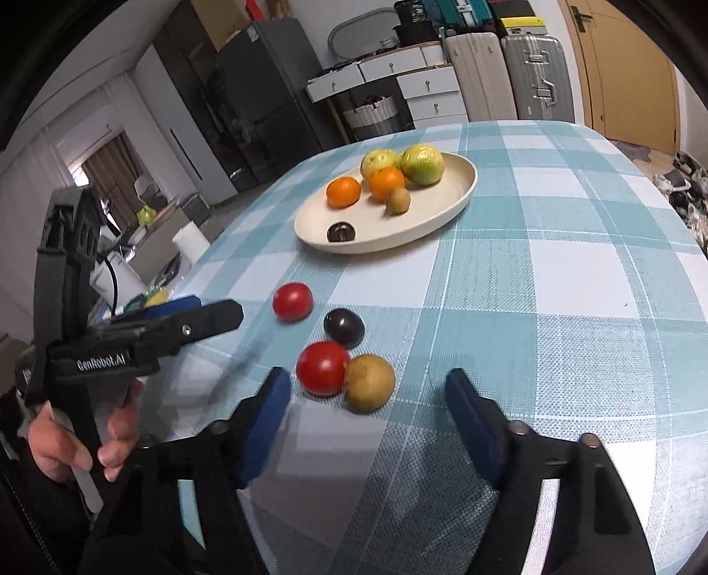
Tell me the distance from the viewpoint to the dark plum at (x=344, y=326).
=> 16.3cm.
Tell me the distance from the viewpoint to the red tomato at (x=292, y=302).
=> 19.5cm.
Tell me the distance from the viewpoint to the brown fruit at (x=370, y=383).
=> 12.5cm.
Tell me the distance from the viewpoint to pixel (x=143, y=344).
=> 8.6cm.
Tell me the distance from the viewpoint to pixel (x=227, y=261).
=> 35.7cm.
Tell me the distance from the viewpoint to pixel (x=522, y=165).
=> 25.8cm.
